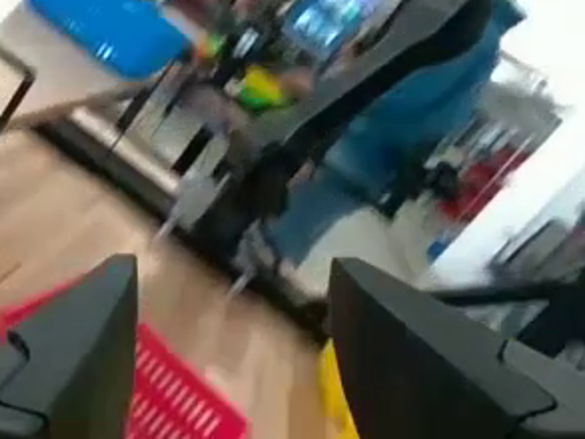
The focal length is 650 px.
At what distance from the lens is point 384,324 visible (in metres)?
0.09

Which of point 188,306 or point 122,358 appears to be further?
point 188,306

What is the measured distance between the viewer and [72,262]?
1.826 ft

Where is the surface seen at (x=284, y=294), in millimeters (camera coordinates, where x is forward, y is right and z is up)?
(793, -13, -89)

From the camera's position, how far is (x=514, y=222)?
394.9 centimetres

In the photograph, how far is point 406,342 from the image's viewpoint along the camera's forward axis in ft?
0.27

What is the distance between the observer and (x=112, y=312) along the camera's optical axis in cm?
8.1

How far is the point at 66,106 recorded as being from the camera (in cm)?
42.1

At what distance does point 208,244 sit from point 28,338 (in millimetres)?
703

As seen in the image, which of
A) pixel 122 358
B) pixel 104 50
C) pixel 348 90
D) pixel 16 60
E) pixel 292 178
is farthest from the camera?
pixel 292 178

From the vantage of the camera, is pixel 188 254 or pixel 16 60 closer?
pixel 16 60

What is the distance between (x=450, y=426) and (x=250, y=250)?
72.8 cm

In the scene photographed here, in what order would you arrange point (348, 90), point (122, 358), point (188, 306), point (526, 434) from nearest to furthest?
point (526, 434) < point (122, 358) < point (188, 306) < point (348, 90)

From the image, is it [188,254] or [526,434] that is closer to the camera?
[526,434]

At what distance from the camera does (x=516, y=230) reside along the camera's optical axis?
395.6 cm

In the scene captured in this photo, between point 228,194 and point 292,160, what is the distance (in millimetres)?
87

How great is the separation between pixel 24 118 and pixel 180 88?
63.78 inches

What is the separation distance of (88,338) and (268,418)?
1.732 feet

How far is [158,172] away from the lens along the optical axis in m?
0.87

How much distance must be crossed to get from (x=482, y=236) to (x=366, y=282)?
13.214ft

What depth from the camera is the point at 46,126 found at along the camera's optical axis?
73.2 centimetres

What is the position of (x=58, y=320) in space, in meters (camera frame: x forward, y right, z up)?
(0.076, -0.028, -0.012)

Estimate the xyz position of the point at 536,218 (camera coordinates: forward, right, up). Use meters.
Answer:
(3.937, 1.355, 0.016)
